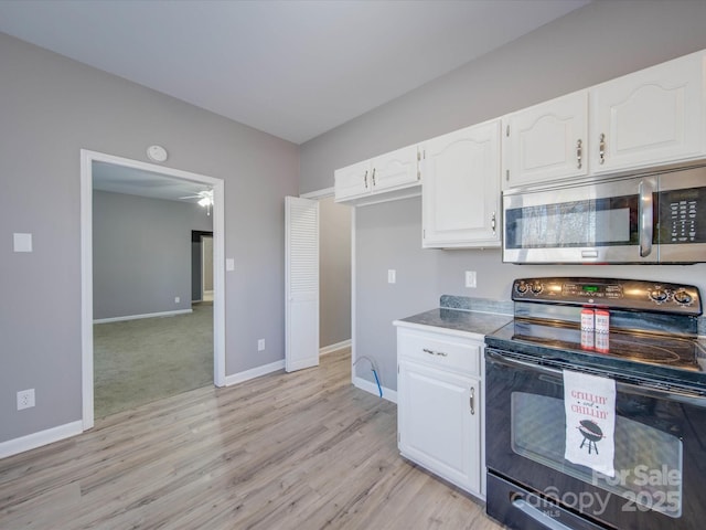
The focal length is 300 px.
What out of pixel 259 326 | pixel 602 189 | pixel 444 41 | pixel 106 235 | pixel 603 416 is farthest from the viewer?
pixel 106 235

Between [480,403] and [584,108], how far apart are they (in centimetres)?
159

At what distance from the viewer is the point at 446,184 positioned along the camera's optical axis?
2.02 metres

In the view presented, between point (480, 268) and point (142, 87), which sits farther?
point (142, 87)

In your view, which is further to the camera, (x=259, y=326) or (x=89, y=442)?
(x=259, y=326)

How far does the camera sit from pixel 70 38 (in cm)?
207

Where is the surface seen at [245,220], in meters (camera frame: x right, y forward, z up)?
(-1.19, 3.37, 0.50)

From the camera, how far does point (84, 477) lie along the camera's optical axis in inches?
73.5

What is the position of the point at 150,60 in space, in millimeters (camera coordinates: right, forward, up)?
(-1534, 2299, 1551)

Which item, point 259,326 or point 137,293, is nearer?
point 259,326

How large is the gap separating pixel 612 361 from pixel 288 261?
2.99m

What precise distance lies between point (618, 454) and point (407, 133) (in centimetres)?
253

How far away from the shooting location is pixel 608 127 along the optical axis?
4.78ft

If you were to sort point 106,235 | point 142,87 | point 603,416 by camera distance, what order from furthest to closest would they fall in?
1. point 106,235
2. point 142,87
3. point 603,416

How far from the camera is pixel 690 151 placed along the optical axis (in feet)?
4.17

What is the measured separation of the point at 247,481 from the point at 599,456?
182 centimetres

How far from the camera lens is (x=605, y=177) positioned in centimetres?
151

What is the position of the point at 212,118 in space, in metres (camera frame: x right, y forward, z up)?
(-1.44, 3.10, 1.49)

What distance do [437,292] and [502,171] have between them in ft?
3.50

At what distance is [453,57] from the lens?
2285 mm

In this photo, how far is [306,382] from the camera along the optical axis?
3287 mm

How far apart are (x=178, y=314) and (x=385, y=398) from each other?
6.30 meters

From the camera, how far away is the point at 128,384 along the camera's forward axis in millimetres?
3209
